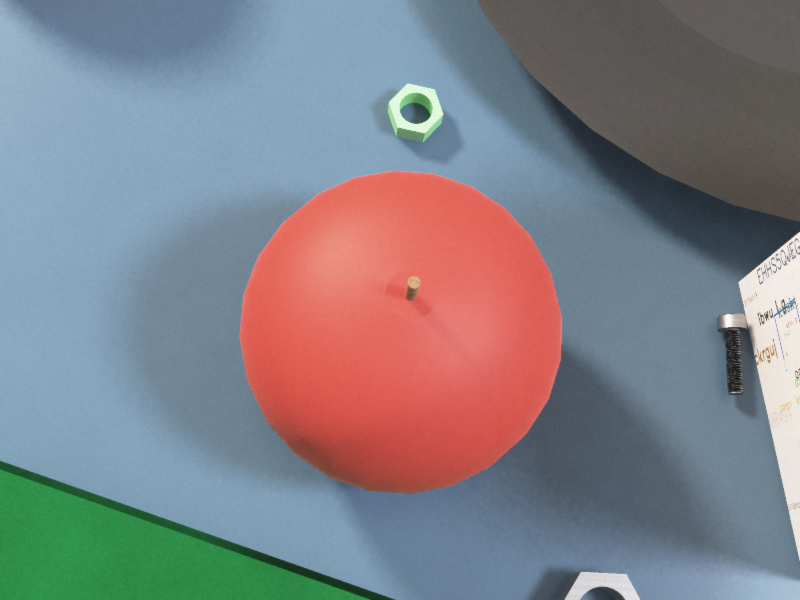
1. please estimate depth for the bolt at (733,348)
A) 188 mm B) 328 mm
B)
2. Is the surface at (502,305) set back farther from the camera than the nut at (420,98)?
A) Yes B) No
B)
3. Between the surface at (371,305) and the surface at (495,23), which is further from where the shot was taken?
A) the surface at (495,23) B) the surface at (371,305)
A)
4. I'd like the distance from the camera to the surface at (787,310).
A) 1952 mm B) 1053 mm C) 568 mm D) 307 mm
D)
5. Let me know the depth of the surface at (583,566).
A) 494 mm B) 317 mm
B)
6. Depth to the surface at (15,583), please.
A) 160 mm B) 87 mm C) 296 mm
C)
7. Work out how far the bolt at (733,348) is from the nut at (420,98).
A) 69 mm B) 106 mm C) 162 mm
B)
